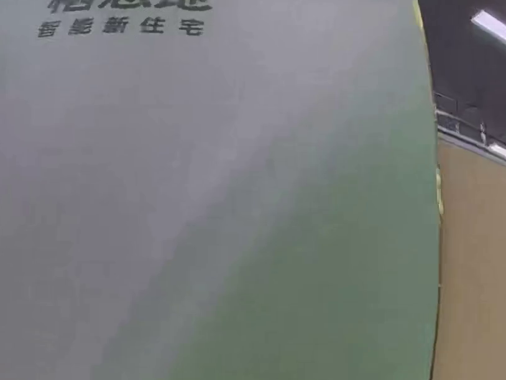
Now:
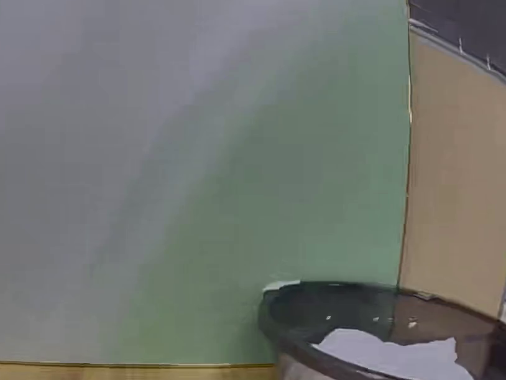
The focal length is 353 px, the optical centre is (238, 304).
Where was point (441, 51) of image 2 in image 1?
[470, 150]
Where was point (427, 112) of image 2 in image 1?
[458, 221]
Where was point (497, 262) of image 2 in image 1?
out of view
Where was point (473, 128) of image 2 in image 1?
out of view
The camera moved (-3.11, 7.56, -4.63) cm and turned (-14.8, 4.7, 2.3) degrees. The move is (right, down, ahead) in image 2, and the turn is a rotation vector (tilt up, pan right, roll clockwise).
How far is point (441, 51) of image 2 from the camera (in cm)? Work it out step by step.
In image 1: (470, 150)
Lens distortion: too large to triangulate
Estimated depth ≈ 54.0 cm
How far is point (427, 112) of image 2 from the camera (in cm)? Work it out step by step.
In image 1: (458, 221)
Lens distortion: too large to triangulate
Estimated depth ≈ 56.8 cm
